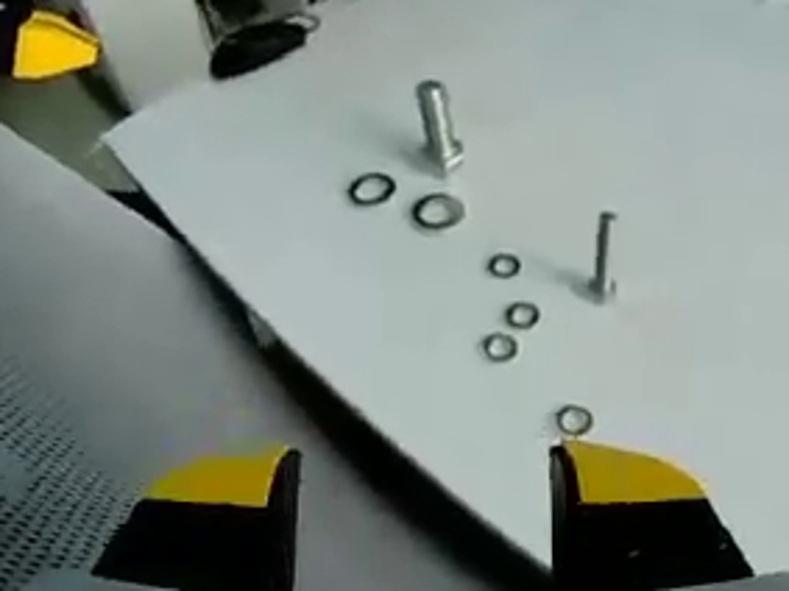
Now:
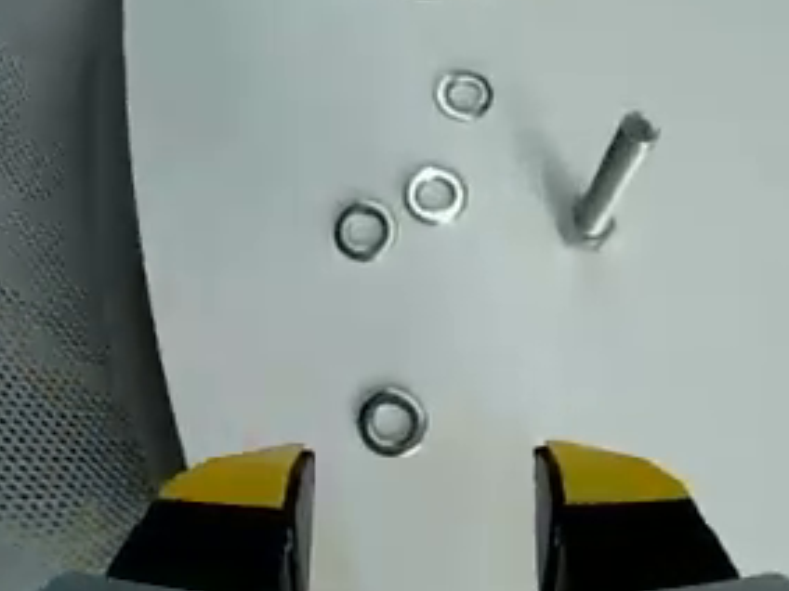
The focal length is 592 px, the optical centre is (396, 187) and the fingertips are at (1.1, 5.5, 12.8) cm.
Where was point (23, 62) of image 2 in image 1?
[173, 370]
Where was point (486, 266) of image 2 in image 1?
[570, 334]
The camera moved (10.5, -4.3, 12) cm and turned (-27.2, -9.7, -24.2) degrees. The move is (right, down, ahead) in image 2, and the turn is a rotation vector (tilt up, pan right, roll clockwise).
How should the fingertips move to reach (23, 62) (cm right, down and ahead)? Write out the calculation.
Match in image 1: (173, 370)
Lens distortion: too large to triangulate
Depth by eye ≈ 21.8 cm
Right of the camera ≈ -16.3 cm
Down from the camera ≈ -5.5 cm
From the fingertips = (right, down, depth) − fingertips = (-16.3, -5.5, 21.8) − (1.1, 5.5, 12.8) = (-17.4, -11.0, 9.0) cm
If I closed now, would that point be between the fingertips? no
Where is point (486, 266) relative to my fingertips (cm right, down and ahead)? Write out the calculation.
Match in image 1: (570, 334)
Lens distortion: small
Corrected for the turn = (570, 334) rotated by (27.2, 9.7, 24.2) degrees = (657, 139)
Shift in x = 657 − 486 = 171 px
Pixels from centre = 657 − 396 = 261 px
Depth = (focal length × move right − pixels from centre × move ahead) ÷ shift = (592 × 10.5 − 261 × 12) ÷ 171 = (6216 − 3132) ÷ 171 = 3084 ÷ 171 = 18.0 cm
Right of the camera = (x − centre x) × depth ÷ focal length = (486 − 396) × 18.0 ÷ 592 = 2.7 cm
Down from the camera = (y − centre y) × depth ÷ focal length = (266 − 187) × 18.0 ÷ 592 = 2.4 cm
From the fingertips = (right, down, depth) − fingertips = (2.7, 2.4, 18.0) − (1.1, 5.5, 12.8) = (1.6, -3.1, 5.2) cm
If I closed now, would that point be between the fingertips? no
